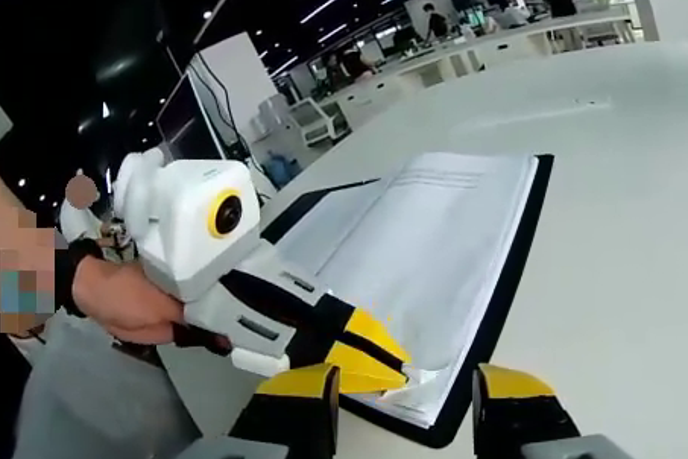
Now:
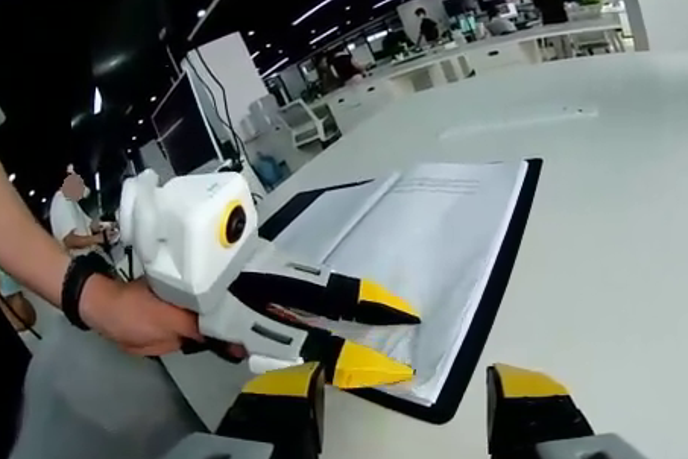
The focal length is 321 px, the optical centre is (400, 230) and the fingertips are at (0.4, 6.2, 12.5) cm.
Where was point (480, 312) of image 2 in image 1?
[489, 316]
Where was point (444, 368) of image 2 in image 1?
[446, 382]
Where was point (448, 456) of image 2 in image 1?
out of view
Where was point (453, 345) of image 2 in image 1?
[458, 355]
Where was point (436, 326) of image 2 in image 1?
[439, 333]
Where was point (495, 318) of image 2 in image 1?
[505, 322]
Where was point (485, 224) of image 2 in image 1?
[492, 220]
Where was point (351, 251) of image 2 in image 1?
[354, 253]
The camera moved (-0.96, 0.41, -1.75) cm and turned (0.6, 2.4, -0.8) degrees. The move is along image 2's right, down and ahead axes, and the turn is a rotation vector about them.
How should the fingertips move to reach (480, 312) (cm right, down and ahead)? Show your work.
Match in image 1: (489, 316)
Lens distortion: small
With the camera's turn undone = (489, 316) rotated by (-0.6, -2.4, 0.8) degrees = (474, 320)
Shift in y = 320 − 312 = 8 px, too small to triangulate
Depth by eye ≈ 21.4 cm
Right of the camera ≈ 5.6 cm
Down from the camera ≈ 5.7 cm
Offset = (right, down, depth) − fingertips = (5.6, 5.7, 21.4) − (0.4, 6.2, 12.5) = (5.2, -0.5, 8.9) cm
Between the fingers? no
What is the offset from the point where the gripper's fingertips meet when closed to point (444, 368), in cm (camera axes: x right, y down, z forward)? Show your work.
Match in image 1: (446, 382)
Lens distortion: too large to triangulate
Depth by eye ≈ 18.0 cm
Right of the camera ≈ 2.7 cm
Down from the camera ≈ 8.3 cm
Offset = (right, down, depth) − fingertips = (2.7, 8.3, 18.0) − (0.4, 6.2, 12.5) = (2.3, 2.1, 5.5) cm
Between the fingers? no
